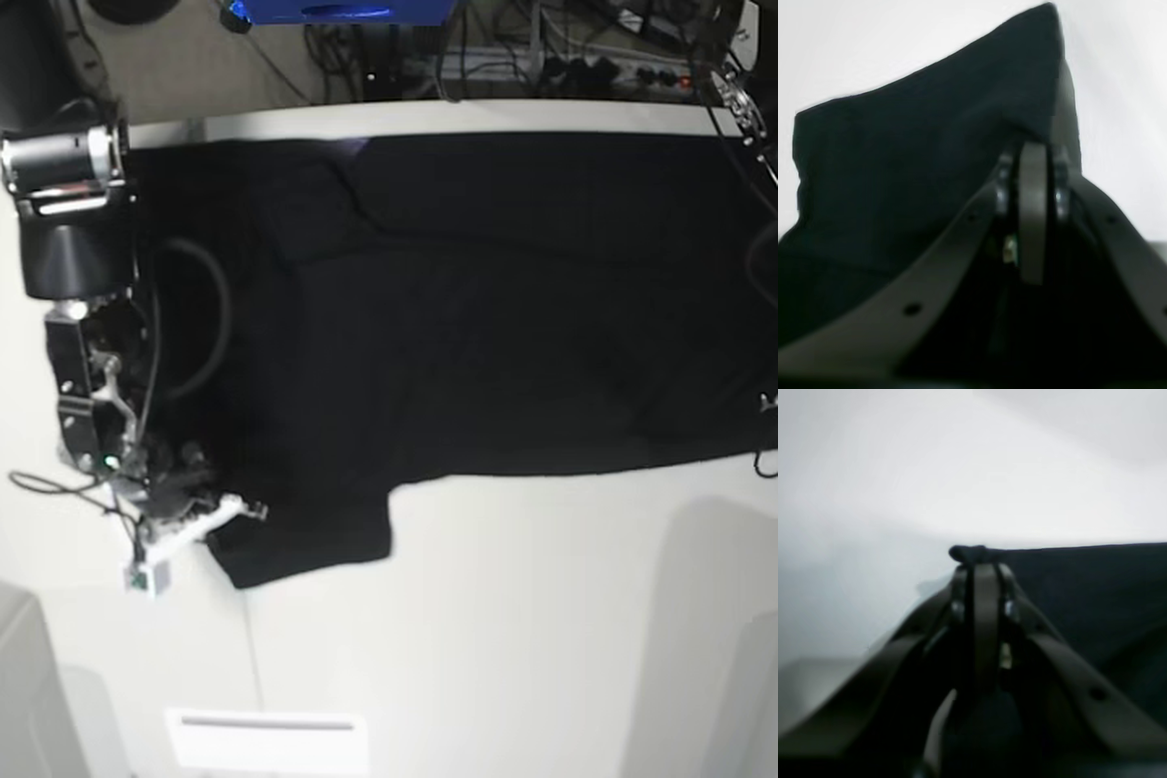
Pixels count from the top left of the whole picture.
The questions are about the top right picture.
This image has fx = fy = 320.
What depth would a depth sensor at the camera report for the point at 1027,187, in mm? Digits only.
94

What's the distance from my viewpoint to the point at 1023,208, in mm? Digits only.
93

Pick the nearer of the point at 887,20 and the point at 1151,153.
point at 1151,153

